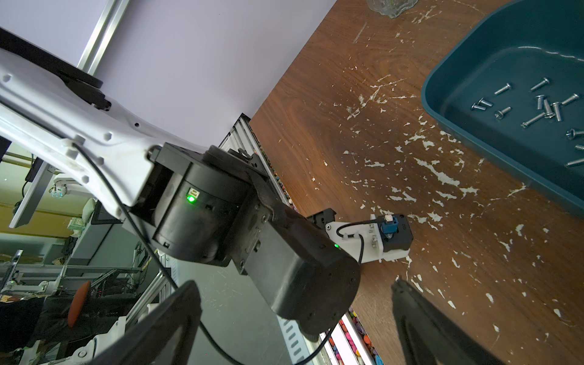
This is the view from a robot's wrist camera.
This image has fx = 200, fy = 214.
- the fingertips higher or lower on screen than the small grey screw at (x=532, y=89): lower
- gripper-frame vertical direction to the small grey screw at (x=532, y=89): up
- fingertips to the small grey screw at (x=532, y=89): 37 cm
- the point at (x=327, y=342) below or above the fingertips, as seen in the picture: below
